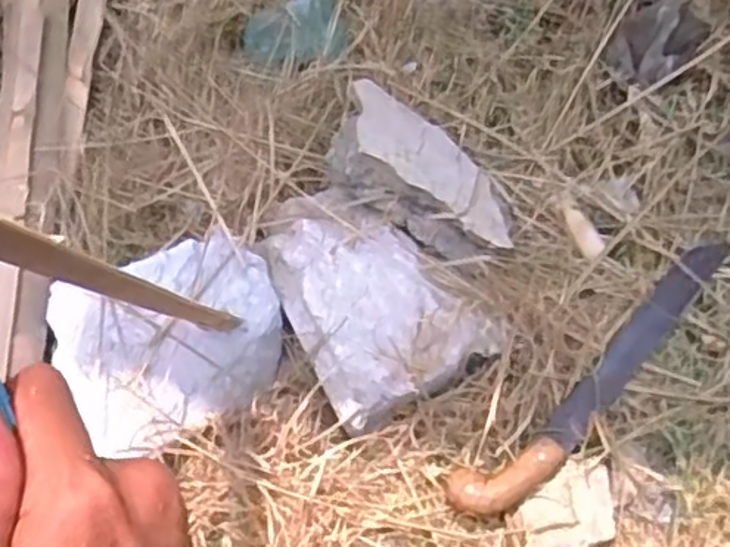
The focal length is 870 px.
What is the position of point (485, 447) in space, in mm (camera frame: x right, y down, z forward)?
(99, 143, 712)

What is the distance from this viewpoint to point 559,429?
710 mm

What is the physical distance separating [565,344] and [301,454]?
24.2cm

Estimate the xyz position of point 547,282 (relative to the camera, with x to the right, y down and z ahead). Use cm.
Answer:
(15.8, 0.8, 76.2)

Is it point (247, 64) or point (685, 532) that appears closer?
point (685, 532)

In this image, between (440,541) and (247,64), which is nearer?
(440,541)

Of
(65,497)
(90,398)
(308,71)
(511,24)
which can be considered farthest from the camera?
(511,24)

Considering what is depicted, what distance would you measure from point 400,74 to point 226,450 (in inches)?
15.80

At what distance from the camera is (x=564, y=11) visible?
856 mm

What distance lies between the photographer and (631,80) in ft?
2.69

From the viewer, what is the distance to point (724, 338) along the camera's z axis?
763 millimetres

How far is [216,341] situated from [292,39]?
0.938 ft

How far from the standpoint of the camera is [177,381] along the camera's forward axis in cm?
65.4

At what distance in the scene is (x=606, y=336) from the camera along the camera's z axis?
2.470ft

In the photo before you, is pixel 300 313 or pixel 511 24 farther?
pixel 511 24

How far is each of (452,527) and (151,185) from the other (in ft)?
1.29

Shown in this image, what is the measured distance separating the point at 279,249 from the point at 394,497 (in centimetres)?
22.4

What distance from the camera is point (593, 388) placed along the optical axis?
28.58 inches

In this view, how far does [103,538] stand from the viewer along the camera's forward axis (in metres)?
0.22

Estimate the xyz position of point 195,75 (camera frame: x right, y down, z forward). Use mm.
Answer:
(-160, -186, 819)

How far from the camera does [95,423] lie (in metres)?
0.63

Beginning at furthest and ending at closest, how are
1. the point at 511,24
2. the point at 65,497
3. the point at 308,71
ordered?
the point at 511,24, the point at 308,71, the point at 65,497

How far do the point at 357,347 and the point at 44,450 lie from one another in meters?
0.44
